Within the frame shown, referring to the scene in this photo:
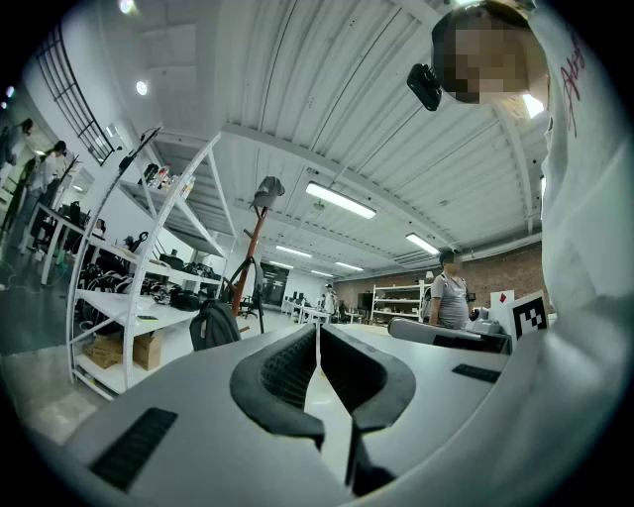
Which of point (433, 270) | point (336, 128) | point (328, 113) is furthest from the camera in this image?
point (433, 270)

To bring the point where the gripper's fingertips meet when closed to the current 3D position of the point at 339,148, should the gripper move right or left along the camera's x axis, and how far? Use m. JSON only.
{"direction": "right", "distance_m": 0.288}

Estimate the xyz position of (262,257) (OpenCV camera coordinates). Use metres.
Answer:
(-1.919, 0.191, 5.085)

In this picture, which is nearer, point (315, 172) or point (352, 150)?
point (352, 150)

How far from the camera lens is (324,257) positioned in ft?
16.48

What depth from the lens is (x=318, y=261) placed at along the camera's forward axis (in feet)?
16.71

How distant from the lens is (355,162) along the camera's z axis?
6.185ft

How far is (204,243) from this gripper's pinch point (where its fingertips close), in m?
1.95

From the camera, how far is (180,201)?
2.282 ft

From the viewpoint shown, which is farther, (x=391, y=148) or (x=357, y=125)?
(x=391, y=148)

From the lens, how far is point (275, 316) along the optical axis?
4.67m

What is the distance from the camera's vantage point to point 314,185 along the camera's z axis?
6.457ft

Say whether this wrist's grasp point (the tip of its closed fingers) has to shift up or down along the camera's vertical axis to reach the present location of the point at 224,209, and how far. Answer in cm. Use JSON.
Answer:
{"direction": "up", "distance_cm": 55.7}

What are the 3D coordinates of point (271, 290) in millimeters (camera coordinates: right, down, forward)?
(-1551, 1327, 4998)

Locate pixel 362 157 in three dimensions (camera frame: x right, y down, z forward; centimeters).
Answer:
(61.5, -128.3, 178.4)

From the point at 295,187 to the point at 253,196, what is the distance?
109.3 centimetres

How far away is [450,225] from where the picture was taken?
2.59 metres

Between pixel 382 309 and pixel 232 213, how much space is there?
5606 mm

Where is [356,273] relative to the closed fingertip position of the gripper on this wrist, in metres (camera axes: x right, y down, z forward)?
(1.487, 0.753, 5.415)

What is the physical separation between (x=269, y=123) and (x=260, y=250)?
4101 millimetres

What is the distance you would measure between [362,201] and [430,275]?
3.11 metres

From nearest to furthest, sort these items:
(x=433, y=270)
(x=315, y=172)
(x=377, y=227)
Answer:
(x=315, y=172)
(x=377, y=227)
(x=433, y=270)

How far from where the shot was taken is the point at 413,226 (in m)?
2.94

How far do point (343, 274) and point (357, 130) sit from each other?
457.9 centimetres

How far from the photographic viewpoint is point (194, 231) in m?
1.23

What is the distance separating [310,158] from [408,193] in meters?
1.68

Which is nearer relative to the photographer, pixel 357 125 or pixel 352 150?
pixel 357 125
